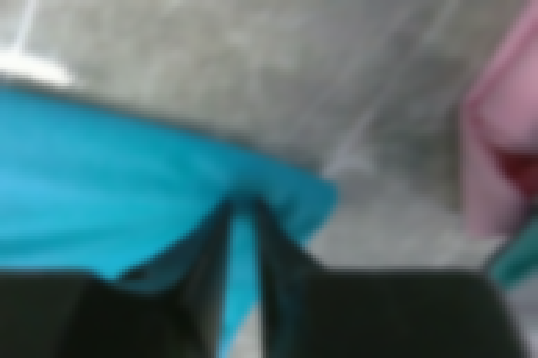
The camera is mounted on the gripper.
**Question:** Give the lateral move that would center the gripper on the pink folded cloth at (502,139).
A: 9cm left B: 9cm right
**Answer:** B

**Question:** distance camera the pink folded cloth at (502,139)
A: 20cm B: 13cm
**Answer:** B

